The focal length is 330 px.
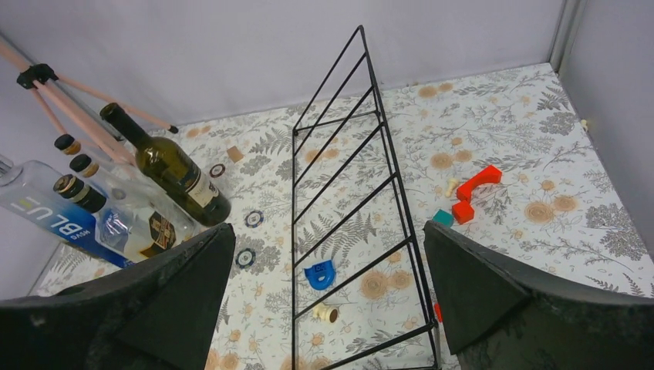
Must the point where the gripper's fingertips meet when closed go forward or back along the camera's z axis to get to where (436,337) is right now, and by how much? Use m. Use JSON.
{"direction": "forward", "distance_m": 0.297}

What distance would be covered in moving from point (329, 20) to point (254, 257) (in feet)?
1.617

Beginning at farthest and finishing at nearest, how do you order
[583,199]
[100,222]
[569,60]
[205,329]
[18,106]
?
[18,106]
[569,60]
[583,199]
[100,222]
[205,329]

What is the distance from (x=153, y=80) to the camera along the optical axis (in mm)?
841

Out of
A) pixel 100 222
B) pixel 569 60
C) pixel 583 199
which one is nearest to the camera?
pixel 100 222

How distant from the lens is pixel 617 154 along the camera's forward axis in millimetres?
526

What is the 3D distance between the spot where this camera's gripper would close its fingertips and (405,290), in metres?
0.393

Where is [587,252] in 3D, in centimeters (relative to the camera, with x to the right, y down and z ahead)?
(36.0, 8.9, 46.2)

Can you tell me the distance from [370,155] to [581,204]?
361mm

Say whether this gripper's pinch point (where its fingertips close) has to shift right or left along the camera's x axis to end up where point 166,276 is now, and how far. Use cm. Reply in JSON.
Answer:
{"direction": "left", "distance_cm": 4.4}

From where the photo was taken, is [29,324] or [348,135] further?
[348,135]

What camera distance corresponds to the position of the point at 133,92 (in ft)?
2.886

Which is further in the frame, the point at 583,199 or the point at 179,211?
the point at 179,211

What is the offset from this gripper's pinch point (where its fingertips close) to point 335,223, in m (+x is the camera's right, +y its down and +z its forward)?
(0.010, 0.044, 0.457)

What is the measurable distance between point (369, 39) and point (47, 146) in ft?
2.789

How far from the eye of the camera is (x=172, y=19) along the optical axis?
0.701m

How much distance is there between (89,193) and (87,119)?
0.385m

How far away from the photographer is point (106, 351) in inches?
2.62

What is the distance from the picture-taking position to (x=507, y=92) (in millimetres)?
675

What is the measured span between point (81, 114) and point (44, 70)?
9.6 centimetres

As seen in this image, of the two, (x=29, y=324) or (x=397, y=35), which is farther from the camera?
(x=397, y=35)

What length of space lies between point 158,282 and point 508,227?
53.7cm

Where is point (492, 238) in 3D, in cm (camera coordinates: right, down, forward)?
(24.9, 7.6, 51.0)

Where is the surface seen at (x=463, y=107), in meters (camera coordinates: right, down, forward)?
(0.274, -0.168, 0.685)

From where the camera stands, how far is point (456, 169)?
0.602 m

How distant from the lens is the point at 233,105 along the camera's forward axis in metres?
0.889

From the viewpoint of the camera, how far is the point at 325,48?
28.85 inches
